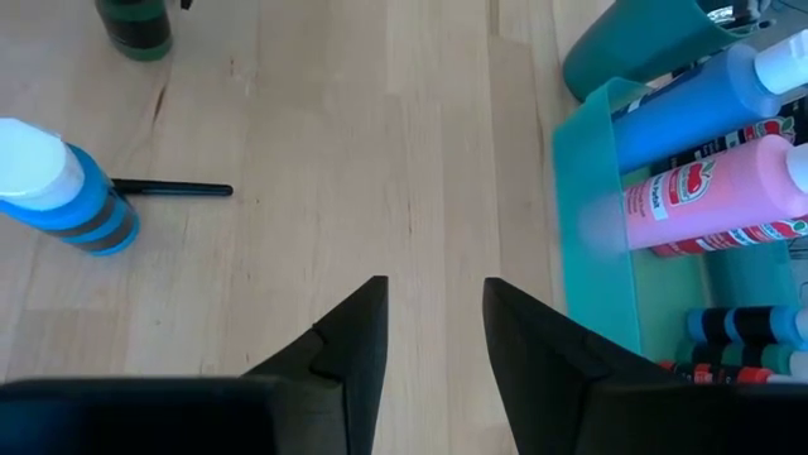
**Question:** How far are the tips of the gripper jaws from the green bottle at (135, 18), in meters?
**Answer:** 0.23 m

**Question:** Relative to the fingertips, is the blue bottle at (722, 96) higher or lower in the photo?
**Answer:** higher

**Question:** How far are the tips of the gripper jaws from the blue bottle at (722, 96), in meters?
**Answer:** 0.24 m

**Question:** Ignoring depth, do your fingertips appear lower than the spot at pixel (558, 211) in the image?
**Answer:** yes

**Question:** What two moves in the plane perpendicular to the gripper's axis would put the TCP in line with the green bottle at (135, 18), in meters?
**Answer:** 0.15 m left, 0.08 m up

